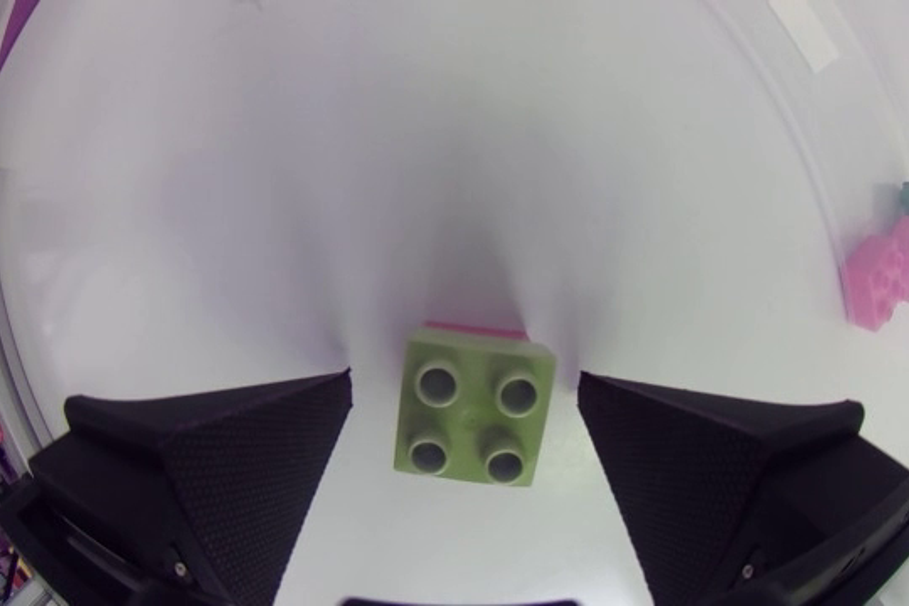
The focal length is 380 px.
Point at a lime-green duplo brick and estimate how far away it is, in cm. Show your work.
Pixel: (478, 377)
Edges: (401, 397), (546, 417)
Size in pixels = sqrt((546 - 401)^2 + (417 - 397)^2) = 146 px
Actual size: about 3.2 cm
Distance from the camera = focal length * actual size / size in pixels = 380 * 3.2 / 146 = 8.3 cm
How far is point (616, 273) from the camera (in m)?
0.114
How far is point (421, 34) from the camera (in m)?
0.105
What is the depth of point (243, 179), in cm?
11.1
